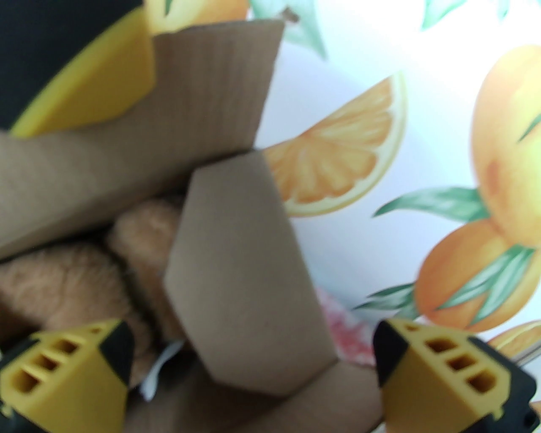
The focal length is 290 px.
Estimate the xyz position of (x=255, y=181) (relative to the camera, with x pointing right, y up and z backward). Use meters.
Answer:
(0.001, 0.010, -0.131)

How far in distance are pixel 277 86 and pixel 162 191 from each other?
0.316 metres

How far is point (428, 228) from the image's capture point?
35.8cm

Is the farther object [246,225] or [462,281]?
[462,281]

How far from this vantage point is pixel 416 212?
35.9 centimetres

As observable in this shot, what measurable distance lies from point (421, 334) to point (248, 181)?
98mm

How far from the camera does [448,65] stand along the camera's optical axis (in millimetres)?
248

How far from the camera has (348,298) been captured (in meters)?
0.494

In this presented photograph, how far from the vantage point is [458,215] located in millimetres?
321

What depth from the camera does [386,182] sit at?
36.8cm

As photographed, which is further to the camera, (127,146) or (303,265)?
(303,265)

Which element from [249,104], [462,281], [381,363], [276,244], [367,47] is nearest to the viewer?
[381,363]

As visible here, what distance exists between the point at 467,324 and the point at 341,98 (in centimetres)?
47.5

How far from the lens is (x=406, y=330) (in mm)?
75

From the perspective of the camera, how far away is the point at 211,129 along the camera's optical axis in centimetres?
10.5

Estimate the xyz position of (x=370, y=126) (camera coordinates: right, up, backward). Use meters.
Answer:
(0.157, 0.104, -0.347)

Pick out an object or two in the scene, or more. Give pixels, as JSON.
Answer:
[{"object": "plush", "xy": [72, 279]}]

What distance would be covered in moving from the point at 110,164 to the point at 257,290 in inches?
3.20
